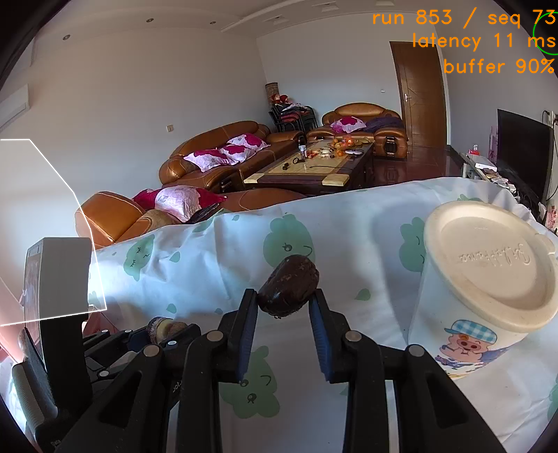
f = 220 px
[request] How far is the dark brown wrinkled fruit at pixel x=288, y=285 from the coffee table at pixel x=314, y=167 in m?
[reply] 1.53 m
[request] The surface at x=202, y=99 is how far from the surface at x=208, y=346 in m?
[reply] 3.49 m
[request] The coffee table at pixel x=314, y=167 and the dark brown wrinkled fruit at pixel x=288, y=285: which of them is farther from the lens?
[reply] the coffee table
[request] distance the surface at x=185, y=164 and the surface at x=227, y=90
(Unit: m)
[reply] 1.81 m
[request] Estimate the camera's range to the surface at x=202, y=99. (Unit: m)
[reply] 2.56 m
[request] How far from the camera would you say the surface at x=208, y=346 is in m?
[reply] 0.07 m
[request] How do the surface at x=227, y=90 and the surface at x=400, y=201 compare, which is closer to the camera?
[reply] the surface at x=400, y=201
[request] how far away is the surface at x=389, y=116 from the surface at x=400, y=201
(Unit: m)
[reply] 3.59 m
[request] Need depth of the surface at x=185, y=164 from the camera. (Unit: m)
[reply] 2.18 m
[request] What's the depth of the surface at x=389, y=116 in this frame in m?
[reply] 2.72 m
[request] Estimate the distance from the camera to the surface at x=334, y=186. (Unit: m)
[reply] 1.23 m
